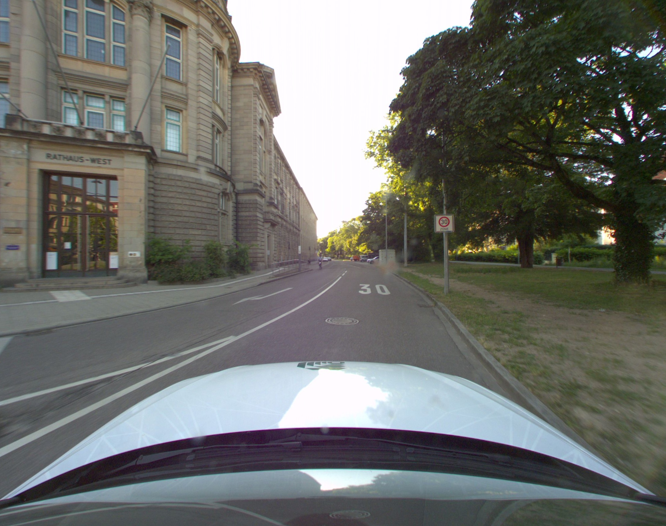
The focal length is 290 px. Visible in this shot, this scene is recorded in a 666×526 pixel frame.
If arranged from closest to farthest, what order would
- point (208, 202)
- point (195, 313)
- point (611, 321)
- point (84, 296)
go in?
point (611, 321)
point (195, 313)
point (84, 296)
point (208, 202)

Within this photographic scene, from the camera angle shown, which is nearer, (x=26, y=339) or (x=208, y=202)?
(x=26, y=339)

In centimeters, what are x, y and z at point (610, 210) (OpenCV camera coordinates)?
(949, -182, 1047)

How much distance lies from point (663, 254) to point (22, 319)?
42.7m

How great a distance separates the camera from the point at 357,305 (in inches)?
352

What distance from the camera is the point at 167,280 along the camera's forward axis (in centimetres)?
1408

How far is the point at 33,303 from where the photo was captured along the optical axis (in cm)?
938

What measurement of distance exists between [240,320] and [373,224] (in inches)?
1681

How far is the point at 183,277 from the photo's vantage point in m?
14.7

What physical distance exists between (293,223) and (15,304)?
143ft

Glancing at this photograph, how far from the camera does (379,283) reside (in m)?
16.2

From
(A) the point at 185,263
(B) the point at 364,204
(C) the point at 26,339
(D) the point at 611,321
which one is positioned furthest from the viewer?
(B) the point at 364,204

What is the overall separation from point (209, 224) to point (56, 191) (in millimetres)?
7685

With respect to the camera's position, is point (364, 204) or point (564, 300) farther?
point (364, 204)

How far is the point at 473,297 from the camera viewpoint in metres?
9.85

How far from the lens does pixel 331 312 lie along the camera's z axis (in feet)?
25.7

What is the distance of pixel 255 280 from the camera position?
1746cm

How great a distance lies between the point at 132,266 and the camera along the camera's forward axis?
14.0m

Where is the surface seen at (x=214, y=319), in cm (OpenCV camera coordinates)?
(-287, 133, 688)

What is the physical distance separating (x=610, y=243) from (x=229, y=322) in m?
13.8

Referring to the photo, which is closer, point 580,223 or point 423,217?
point 580,223

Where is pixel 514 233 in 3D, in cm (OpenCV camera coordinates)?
(1180, -196, 1963)

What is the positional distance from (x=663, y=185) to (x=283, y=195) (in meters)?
39.0
